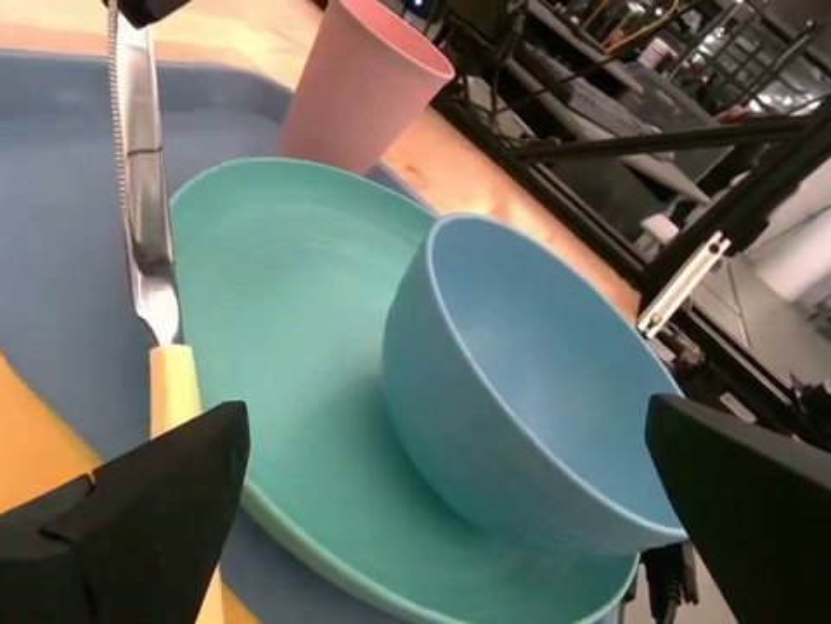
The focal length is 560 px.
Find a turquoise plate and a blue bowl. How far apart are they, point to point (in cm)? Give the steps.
Turquoise plate: at (296, 234), depth ≈ 30.3 cm
Blue bowl: at (523, 375), depth ≈ 28.9 cm
Difference in the image plane ≈ 14.0 cm
Depth difference = 30.3 − 28.9 = 1.4 cm
Straight-line distance = √(difference in the image plane² + depth difference²) = √(14.0² + 1.4²) = 14.1 cm
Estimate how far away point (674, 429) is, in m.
0.098
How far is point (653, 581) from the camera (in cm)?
25.1
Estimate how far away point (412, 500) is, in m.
0.230
